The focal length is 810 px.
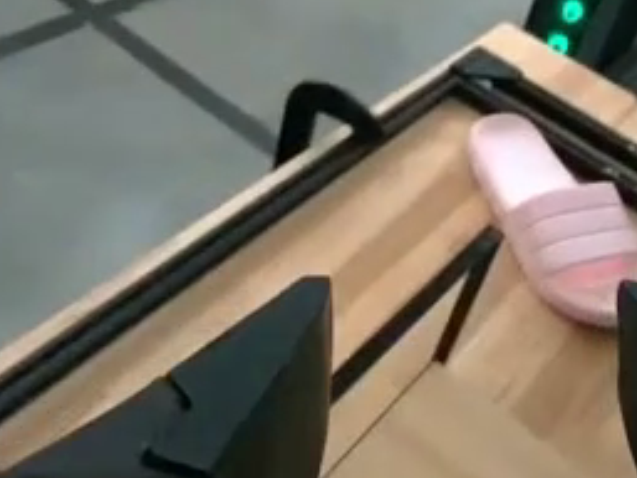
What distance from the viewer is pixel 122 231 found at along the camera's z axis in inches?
71.94

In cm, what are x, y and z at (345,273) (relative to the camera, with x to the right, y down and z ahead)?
(2.4, 2.8, 66.2)

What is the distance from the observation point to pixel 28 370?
0.554 meters

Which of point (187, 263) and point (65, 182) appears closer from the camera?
point (187, 263)

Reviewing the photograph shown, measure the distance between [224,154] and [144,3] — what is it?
698 millimetres

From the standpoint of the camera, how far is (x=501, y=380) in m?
0.612

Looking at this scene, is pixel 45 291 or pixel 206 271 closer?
pixel 206 271

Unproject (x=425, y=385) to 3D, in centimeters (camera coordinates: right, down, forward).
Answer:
(7.3, 9.8, 54.5)

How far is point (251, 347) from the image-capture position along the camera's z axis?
8.5cm

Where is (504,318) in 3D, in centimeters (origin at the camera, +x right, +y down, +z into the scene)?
(15.4, 6.5, 65.5)

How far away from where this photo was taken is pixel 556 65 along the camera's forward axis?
2.991ft

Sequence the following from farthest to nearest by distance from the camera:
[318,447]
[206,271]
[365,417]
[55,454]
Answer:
[206,271] → [365,417] → [318,447] → [55,454]

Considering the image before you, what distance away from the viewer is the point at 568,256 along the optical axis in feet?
2.144

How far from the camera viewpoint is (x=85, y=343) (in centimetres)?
57.3

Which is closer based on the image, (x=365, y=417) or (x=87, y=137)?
(x=365, y=417)

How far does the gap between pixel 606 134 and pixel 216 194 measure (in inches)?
49.42

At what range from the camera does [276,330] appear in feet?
0.292

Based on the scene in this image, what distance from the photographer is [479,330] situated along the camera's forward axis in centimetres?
64.3

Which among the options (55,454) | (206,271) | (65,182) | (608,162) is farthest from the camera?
(65,182)

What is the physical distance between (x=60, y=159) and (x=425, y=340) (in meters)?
1.517

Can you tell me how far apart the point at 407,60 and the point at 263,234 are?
1.879m

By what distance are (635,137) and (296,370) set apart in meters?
0.844

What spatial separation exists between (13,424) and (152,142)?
1557 millimetres
